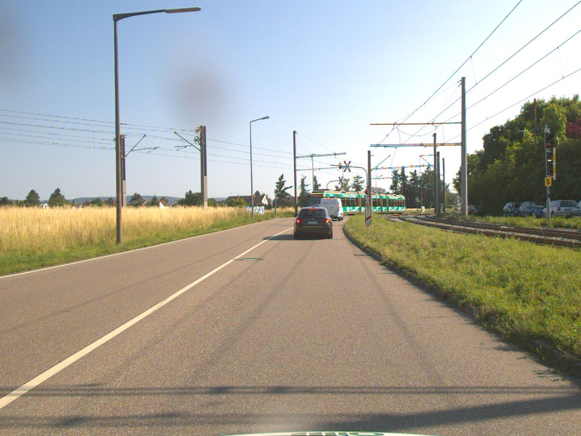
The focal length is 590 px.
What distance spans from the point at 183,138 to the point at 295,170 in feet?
110

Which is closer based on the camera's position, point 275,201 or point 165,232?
point 165,232

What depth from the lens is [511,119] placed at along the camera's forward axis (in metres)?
69.4

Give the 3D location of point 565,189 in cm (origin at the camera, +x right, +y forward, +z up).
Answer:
(2374, 5001, 239)

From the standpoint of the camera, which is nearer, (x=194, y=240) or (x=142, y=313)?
(x=142, y=313)

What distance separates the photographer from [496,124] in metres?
69.7

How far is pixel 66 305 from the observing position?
9154 millimetres

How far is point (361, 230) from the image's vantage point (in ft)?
90.9

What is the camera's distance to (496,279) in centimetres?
938

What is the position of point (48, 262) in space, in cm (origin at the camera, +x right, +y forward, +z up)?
(-654, 1604, -115)

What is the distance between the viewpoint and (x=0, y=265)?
1487 centimetres

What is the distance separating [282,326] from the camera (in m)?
7.52

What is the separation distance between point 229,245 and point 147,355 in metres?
16.3

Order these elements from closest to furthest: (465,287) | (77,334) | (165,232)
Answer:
(77,334) → (465,287) → (165,232)

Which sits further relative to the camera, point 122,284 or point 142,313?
point 122,284

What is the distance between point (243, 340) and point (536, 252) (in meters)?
6.01

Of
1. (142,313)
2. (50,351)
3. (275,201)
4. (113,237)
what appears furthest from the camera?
(275,201)

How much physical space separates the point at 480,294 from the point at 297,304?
9.02ft

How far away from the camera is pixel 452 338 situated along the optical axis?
6.86 meters

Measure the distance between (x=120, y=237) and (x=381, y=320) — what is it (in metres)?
17.0

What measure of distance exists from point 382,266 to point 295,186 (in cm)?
6294

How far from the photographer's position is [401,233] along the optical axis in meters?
20.6

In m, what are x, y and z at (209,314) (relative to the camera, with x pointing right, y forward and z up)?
(-1.15, 8.35, -1.30)
